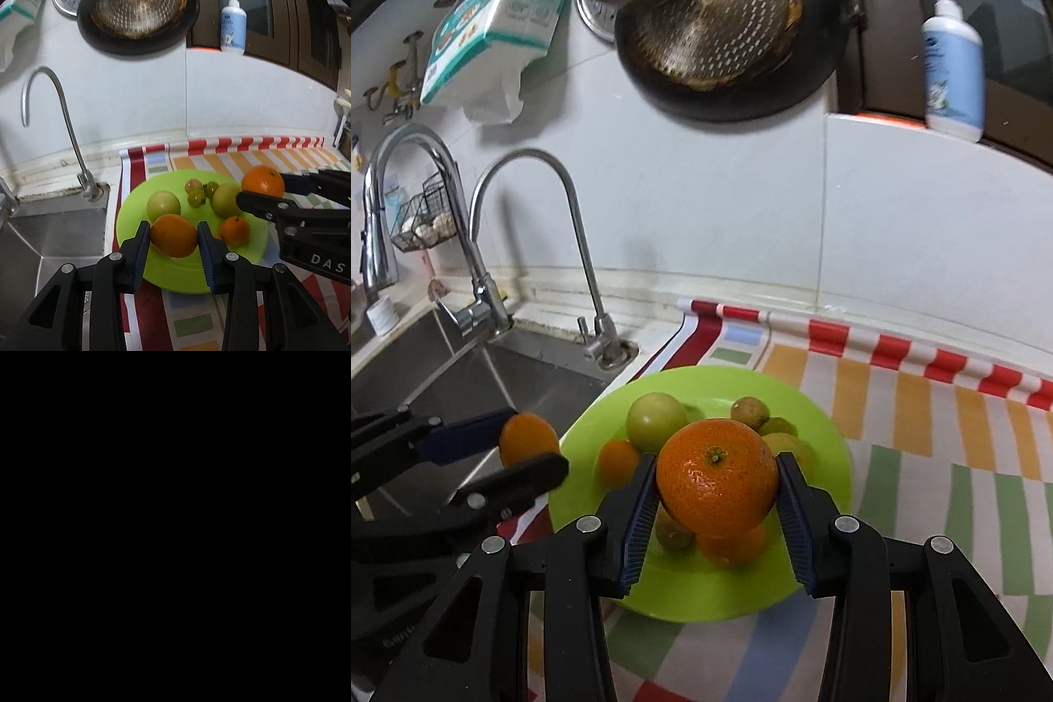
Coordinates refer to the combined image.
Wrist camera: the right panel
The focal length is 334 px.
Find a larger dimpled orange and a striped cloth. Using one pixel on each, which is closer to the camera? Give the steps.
Larger dimpled orange: at (717, 477), depth: about 9.4 cm
Striped cloth: at (982, 459), depth: about 21.7 cm
Compare the depths: 9.4 < 21.7
Closer: larger dimpled orange
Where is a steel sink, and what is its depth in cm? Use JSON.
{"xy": [441, 378], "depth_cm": 39.9}
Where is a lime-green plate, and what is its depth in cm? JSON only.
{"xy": [750, 588], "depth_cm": 15.8}
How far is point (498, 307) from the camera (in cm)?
45.6
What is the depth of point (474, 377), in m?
0.398
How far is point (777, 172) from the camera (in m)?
0.269
